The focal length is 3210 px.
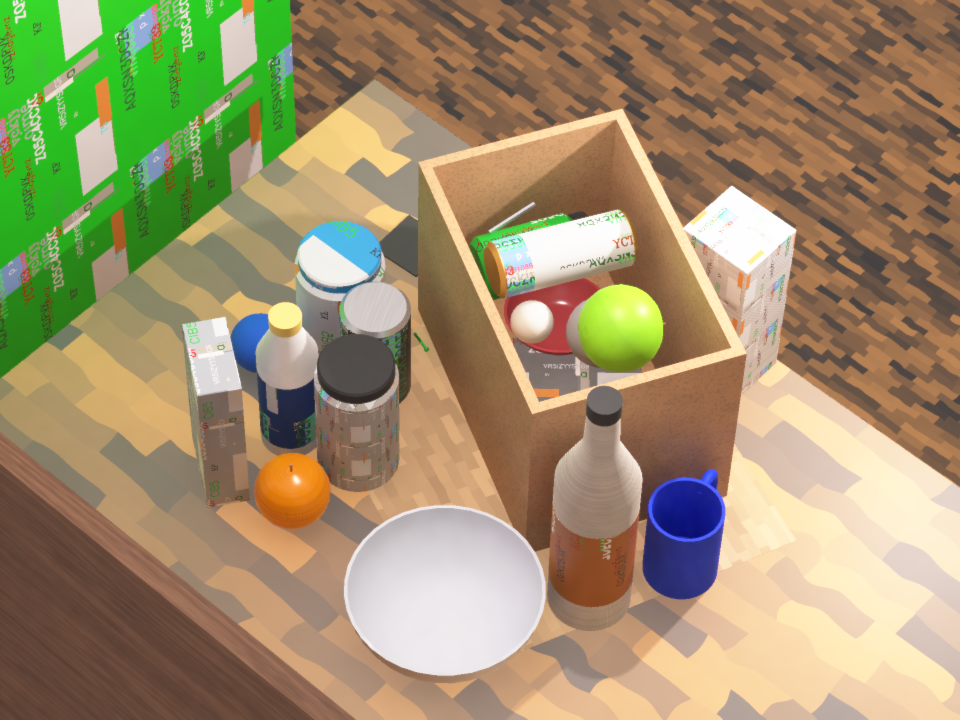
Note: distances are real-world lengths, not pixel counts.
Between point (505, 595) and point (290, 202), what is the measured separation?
514 millimetres

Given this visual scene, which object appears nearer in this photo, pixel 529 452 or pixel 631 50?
pixel 529 452

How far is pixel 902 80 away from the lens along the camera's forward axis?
4.439 m

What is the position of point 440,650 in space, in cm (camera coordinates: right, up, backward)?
(-3.5, -26.0, -286.8)

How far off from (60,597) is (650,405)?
1.954ft

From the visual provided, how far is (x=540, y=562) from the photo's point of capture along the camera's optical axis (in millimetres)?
2931

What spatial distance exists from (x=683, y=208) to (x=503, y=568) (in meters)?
1.474

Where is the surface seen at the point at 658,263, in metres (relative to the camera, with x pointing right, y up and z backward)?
(0.165, 0.089, -2.956)

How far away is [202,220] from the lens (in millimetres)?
3166

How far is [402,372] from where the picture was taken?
299.6cm

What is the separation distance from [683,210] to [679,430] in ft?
4.780

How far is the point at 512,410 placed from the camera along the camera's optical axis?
2.829m

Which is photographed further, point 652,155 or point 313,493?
point 652,155

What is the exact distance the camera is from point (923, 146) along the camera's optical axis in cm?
436.7

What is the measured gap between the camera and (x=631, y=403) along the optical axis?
2.801 metres

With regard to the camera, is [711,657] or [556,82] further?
[556,82]

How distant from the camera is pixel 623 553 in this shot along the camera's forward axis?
2.803 m
